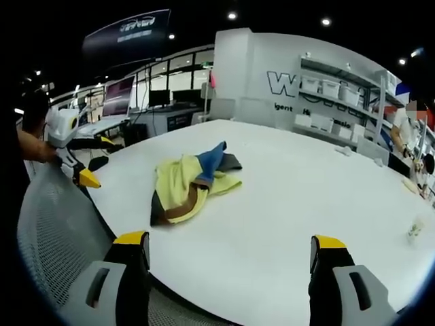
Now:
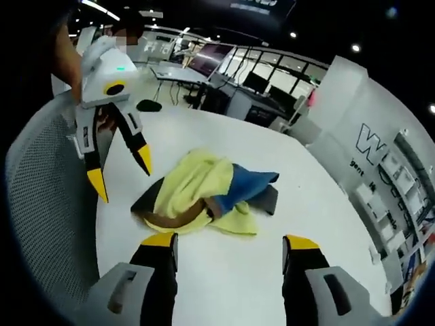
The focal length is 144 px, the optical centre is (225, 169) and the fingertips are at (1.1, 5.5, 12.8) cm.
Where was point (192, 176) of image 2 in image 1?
[173, 176]
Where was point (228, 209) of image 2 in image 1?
[212, 179]
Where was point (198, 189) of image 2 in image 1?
[183, 179]
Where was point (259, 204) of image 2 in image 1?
[227, 167]
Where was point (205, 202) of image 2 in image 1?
[195, 183]
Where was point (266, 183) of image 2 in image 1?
[221, 152]
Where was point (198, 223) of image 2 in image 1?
[202, 198]
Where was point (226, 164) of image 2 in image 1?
[188, 156]
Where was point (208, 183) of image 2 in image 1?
[187, 172]
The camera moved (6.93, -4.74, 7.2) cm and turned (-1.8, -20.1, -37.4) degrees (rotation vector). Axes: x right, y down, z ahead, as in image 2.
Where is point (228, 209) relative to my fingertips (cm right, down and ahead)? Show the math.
Match in image 1: (212, 179)
Lens distortion: small
Without the rotation = (212, 179) rotated by (1.8, 20.1, 37.4) degrees = (258, 181)
Parallax in x = 258 - 228 = 30 px
Pixels from centre = 258 - 225 = 33 px
Depth = (focal length * move right - pixels from centre * move ahead) / parallax = (144 * 6.93 - 33 * 7.2) / 30 = (997.92 - 237.6) / 30 = 760.32 / 30 = 25.3 cm
Right of the camera = (x - centre x) * depth / focal length = (228 - 225) * 25.3 / 144 = 0.5 cm
Down from the camera = (y - centre y) * depth / focal length = (209 - 169) * 25.3 / 144 = 7.0 cm
Offset = (right, down, depth) - fingertips = (0.5, 7.0, 25.3) - (1.1, 5.5, 12.8) = (-0.6, 1.5, 12.5) cm
Would closing now pinch that exact spot? no
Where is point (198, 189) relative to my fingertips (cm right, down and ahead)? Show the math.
Match in image 1: (183, 179)
Lens distortion: small
Without the rotation = (183, 179) rotated by (1.8, 20.1, 37.4) degrees = (235, 164)
Parallax in x = 235 - 198 = 37 px
Pixels from centre = 235 - 225 = 10 px
Depth = (focal length * move right - pixels from centre * move ahead) / parallax = (144 * 6.93 - 10 * 7.2) / 37 = (997.92 - 72) / 37 = 925.92 / 37 = 25.0 cm
Right of the camera = (x - centre x) * depth / focal length = (198 - 225) * 25.0 / 144 = -4.7 cm
Down from the camera = (y - centre y) * depth / focal length = (189 - 169) * 25.0 / 144 = 3.5 cm
Offset = (right, down, depth) - fingertips = (-4.7, 3.5, 25.0) - (1.1, 5.5, 12.8) = (-5.8, -2.0, 12.2) cm
Would closing now pinch that exact spot? no
